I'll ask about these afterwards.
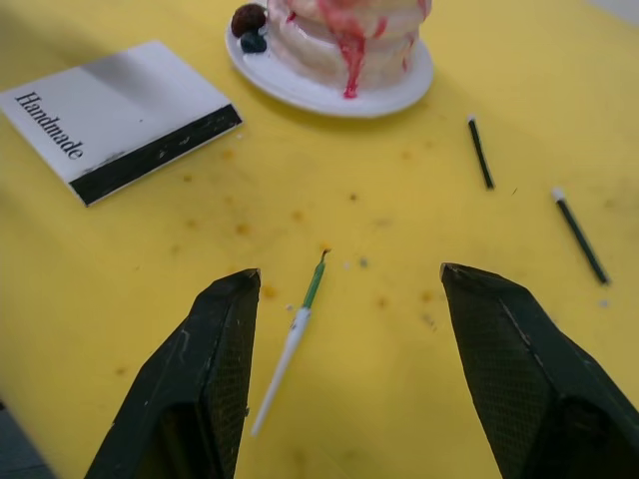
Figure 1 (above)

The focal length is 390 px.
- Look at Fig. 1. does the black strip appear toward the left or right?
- Left
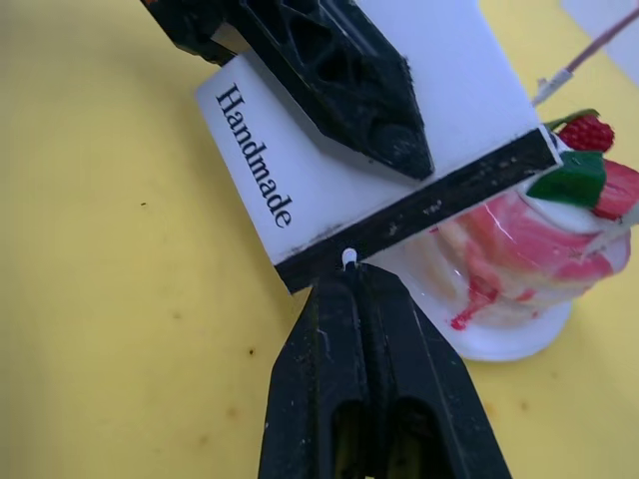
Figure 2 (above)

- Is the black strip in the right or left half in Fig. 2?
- Right
